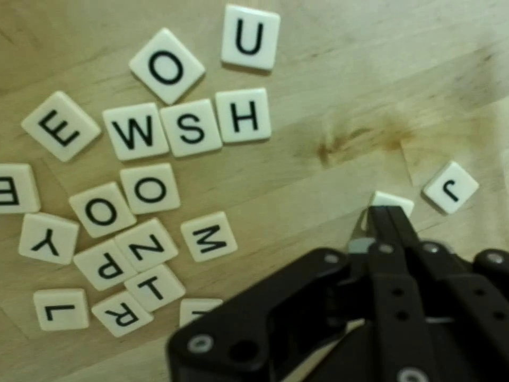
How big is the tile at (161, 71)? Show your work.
True size ≈ 1.9 cm
Edges: (148, 86), (186, 47)
Size in pixels = √((186 - 148)² + (86 - 47)²) = 54 px
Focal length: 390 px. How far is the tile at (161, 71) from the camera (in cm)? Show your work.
Depth = focal length · true size / size in pixels = 390 · 1.9 / 54 = 13.7 cm
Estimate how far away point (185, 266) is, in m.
0.169
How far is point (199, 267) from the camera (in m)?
0.171
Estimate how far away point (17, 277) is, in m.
0.159
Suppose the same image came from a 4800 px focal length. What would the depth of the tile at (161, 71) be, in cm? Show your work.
Depth = focal length · true size / size in pixels = 4800 · 1.9 / 54 = 168.9 cm
